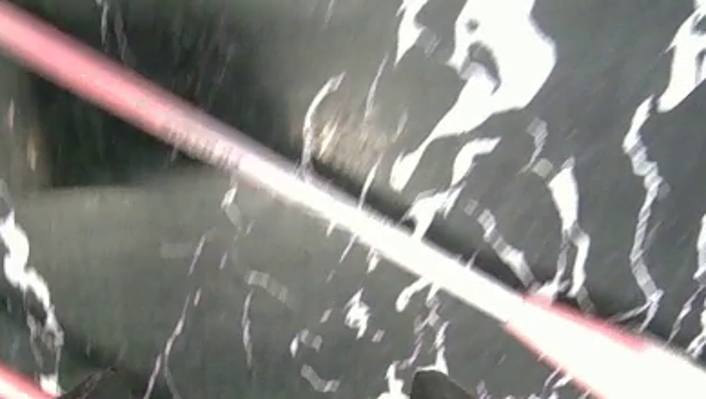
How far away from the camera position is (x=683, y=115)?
22.0 centimetres

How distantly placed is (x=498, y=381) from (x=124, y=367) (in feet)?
0.373

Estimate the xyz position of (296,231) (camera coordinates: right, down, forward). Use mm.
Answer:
(-15, 9, 206)

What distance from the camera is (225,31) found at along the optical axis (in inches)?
7.16

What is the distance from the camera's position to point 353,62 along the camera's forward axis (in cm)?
19.2

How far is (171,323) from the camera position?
0.683ft

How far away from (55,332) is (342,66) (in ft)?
0.334

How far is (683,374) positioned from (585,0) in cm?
11.2

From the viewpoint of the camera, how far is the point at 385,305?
22.3cm

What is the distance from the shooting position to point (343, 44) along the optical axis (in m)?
0.190

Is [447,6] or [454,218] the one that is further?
[454,218]

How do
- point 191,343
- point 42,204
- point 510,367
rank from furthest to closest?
1. point 510,367
2. point 191,343
3. point 42,204

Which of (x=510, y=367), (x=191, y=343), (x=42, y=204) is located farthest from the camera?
(x=510, y=367)

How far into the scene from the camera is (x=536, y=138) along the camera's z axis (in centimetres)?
21.3

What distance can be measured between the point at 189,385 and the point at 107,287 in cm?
3.9

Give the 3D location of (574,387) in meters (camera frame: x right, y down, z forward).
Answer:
(0.070, 0.060, 0.252)

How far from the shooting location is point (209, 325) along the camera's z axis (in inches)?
8.32

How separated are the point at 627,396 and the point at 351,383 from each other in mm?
81

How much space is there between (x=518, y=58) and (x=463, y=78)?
14mm

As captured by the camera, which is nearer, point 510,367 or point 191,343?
point 191,343

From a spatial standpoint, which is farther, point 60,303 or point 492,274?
point 492,274

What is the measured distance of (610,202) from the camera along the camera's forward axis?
226mm

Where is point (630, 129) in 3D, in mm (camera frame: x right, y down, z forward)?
(73, -18, 218)
